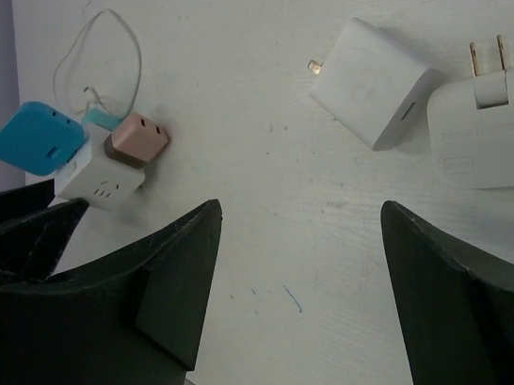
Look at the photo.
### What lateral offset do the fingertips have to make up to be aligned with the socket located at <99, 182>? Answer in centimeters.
19.5cm left, more or less.

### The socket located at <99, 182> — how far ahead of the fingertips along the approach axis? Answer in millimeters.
Approximately 130mm.

